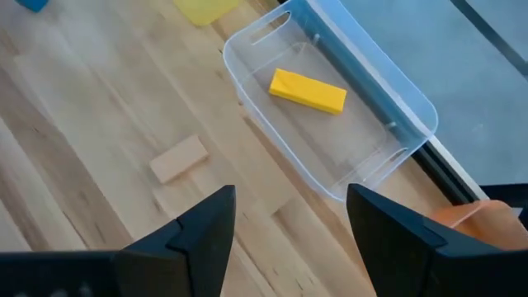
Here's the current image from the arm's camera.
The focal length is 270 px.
If the plain light wooden block near (178, 158) were pulled directly toward the yellow painted wooden bar, would it move to the right or left in the image? Answer: right
Tap the yellow painted wooden bar on its right side, camera view. Does the yellow painted wooden bar end up farther or closer, relative to the plain light wooden block near (178, 158)? Answer: closer
